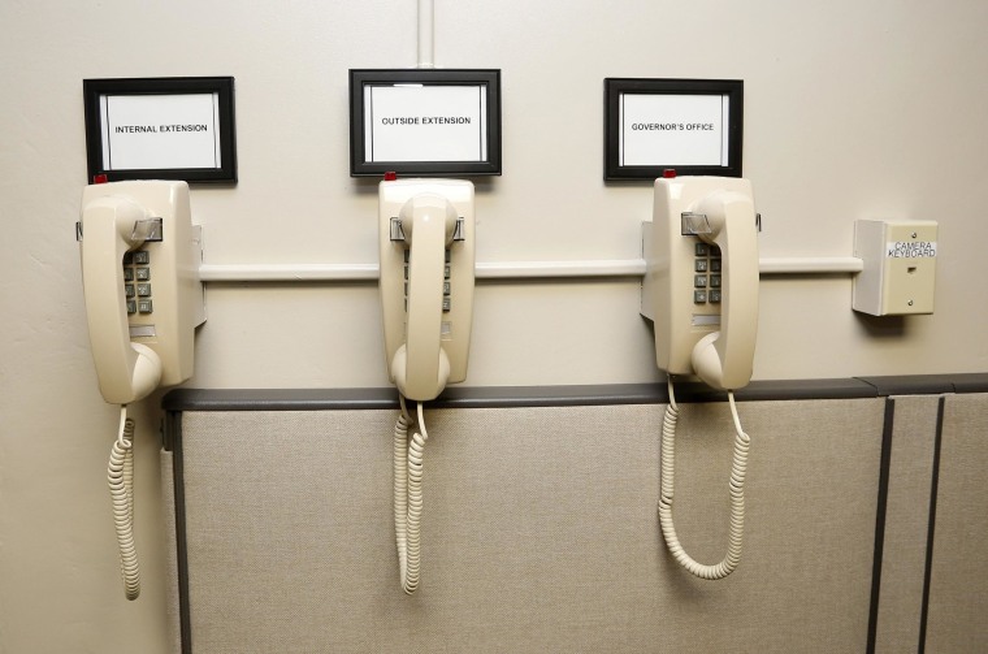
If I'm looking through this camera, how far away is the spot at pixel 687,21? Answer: Depth: 1179 mm.
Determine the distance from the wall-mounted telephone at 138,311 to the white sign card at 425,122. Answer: Approximately 382 mm.
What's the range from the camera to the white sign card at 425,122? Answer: That's 1149 mm.
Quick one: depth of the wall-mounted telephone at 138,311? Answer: Around 1063 mm.
